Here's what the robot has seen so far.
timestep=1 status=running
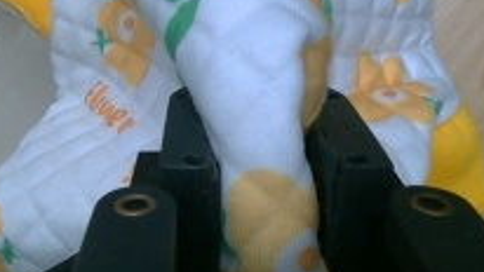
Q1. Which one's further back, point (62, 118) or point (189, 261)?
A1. Point (62, 118).

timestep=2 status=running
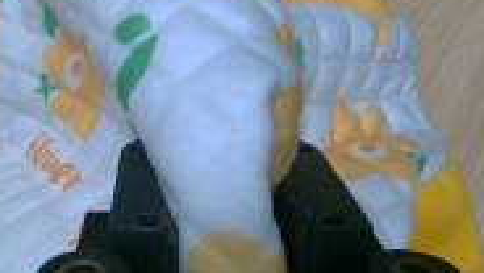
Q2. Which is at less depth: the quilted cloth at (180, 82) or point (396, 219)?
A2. The quilted cloth at (180, 82).

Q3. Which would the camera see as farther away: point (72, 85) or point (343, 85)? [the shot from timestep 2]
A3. Point (343, 85).

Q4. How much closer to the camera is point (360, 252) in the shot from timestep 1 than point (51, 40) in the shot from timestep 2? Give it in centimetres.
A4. 5.5 cm.

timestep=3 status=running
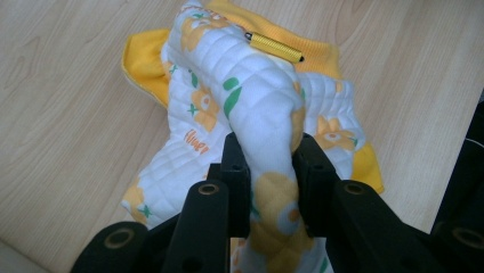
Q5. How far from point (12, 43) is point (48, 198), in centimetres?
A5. Around 16.2 cm.

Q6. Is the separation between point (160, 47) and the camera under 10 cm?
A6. No.

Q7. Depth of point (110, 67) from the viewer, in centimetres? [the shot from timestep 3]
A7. Around 23.9 cm.

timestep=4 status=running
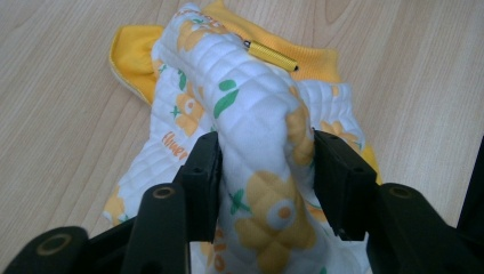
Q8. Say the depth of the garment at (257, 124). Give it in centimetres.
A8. Around 8.3 cm.

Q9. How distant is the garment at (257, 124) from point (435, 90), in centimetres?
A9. Around 17.3 cm.

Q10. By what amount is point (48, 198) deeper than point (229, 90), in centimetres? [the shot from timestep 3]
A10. Around 12.9 cm.

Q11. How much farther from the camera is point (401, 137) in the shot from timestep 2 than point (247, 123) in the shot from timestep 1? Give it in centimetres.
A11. 7.9 cm.

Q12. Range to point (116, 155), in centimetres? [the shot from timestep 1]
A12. Around 11.3 cm.

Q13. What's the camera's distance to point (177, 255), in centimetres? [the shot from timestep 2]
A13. Around 8.2 cm.

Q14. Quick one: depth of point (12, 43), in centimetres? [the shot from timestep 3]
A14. Around 24.7 cm.

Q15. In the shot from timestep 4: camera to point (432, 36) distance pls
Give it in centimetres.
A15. Around 18.8 cm.

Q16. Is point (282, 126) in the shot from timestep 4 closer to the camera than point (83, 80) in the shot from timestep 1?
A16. Yes.

